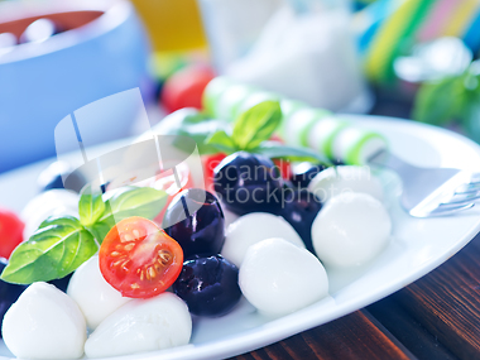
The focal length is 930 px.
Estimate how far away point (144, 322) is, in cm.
27.4
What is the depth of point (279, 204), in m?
0.32
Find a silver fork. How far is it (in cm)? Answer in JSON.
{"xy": [438, 186], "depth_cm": 32.4}
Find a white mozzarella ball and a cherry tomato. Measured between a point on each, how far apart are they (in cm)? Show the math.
White mozzarella ball: at (142, 327), depth ≈ 27.4 cm
Cherry tomato: at (139, 258), depth ≈ 28.0 cm
Gap across the image ≈ 2.0 cm
Depth gap = 28.0 − 27.4 = 0.6 cm
Straight-line distance = √(gap across the image² + depth gap²) = √(2.0² + 0.6²) = 2.1 cm
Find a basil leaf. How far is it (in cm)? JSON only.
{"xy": [49, 253], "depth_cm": 28.9}
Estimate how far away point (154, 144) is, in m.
0.32
